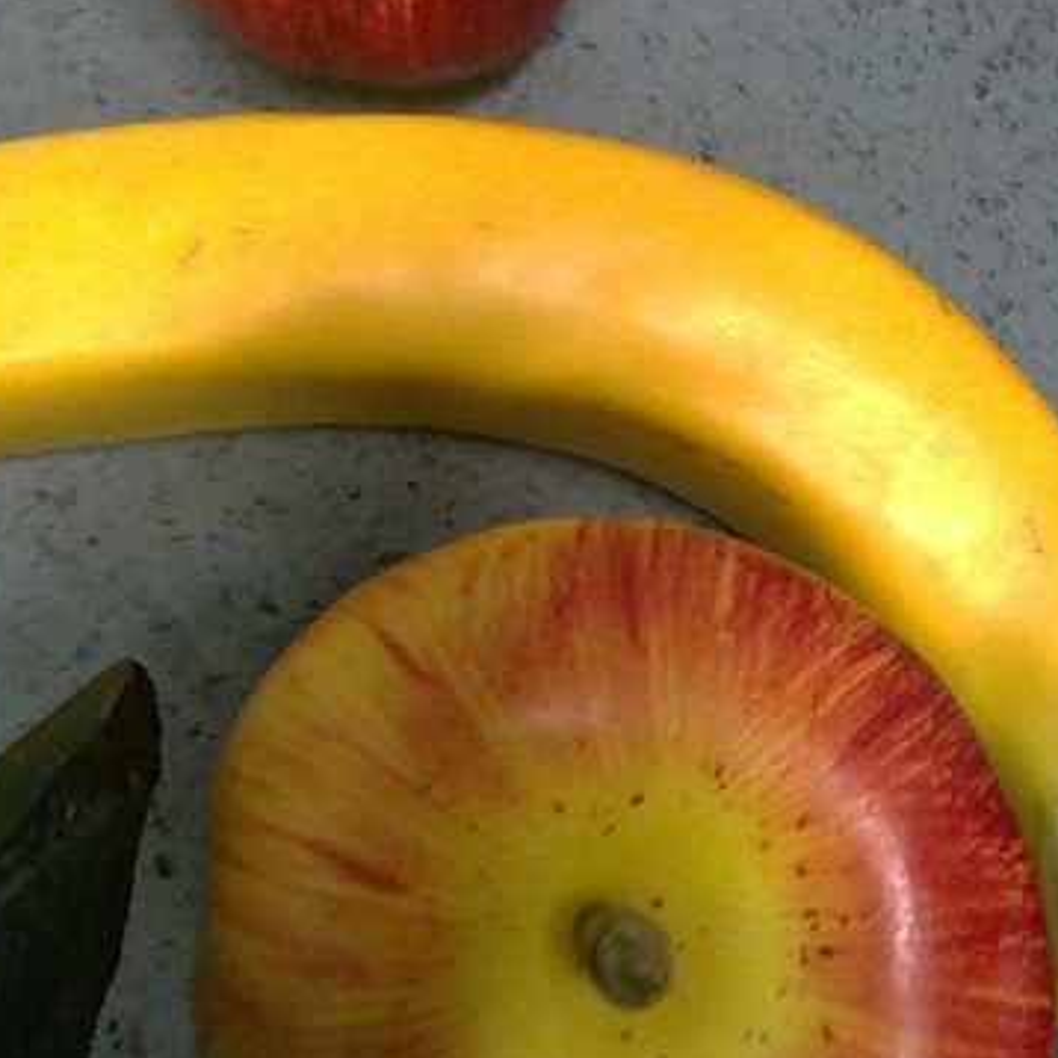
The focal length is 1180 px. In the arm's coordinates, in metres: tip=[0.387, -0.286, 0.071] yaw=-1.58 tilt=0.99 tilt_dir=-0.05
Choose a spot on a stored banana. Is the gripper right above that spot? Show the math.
Stored banana: at (622, 305)
Where the gripper would land: (628, 676)
Gap right in the image ≈ 0.002 m
Gap up in the image ≈ 0.045 m
Image right, in the arm's axes = (cos(yaw), sin(yaw)) = (cos(-1.58), sin(-1.58)) = (-0.009, -1.000)
Image up, in the arm's axes = (-sin(yaw), cos(yaw)) = (1.000, -0.009)
Move = gap right × image right + gap up × image up = 0.002 × (-0.009, -1.000) + 0.045 × (1.000, -0.009) = (0.045, -0.002) m
New position = tip + move = (0.387, -0.286) + (0.045, -0.002) = (0.432, -0.288) m
Distance to move = √(0.045² + (-0.002)²) = 0.045 m
Lined up (within 0.02 m)? 0.045 ≥ 0.02, so no
